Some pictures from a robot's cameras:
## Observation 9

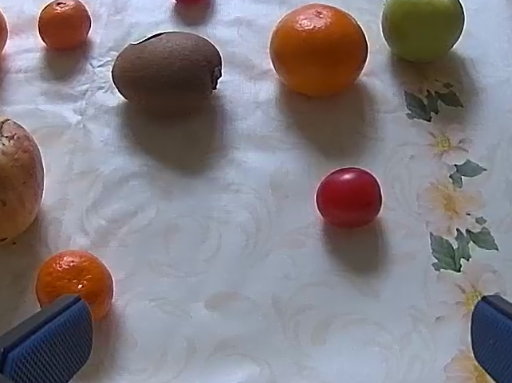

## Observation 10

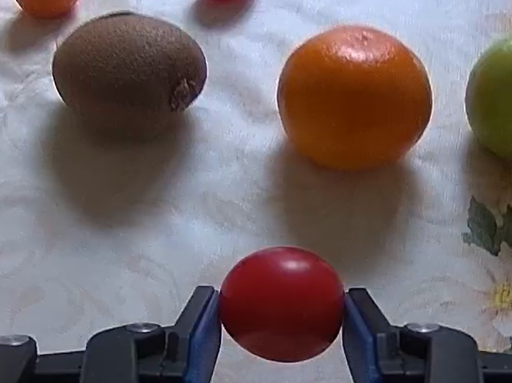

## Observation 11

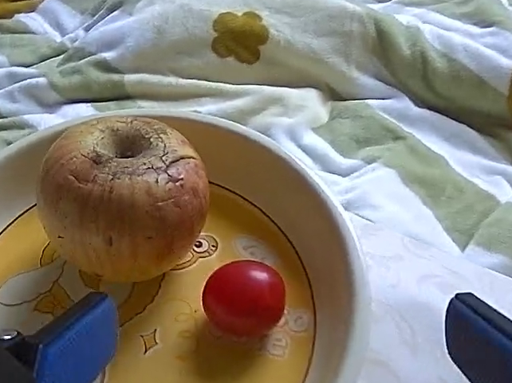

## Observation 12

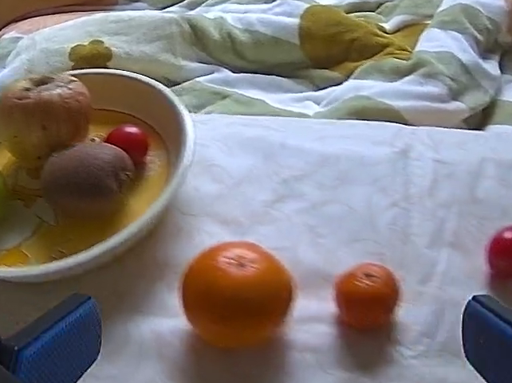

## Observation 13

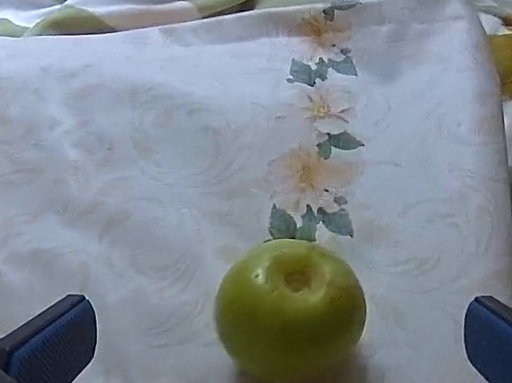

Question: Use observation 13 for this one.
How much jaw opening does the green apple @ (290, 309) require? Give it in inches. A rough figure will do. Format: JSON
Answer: {"result_in": 2}

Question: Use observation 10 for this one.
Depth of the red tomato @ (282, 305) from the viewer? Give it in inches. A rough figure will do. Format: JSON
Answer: {"result_in": 5}

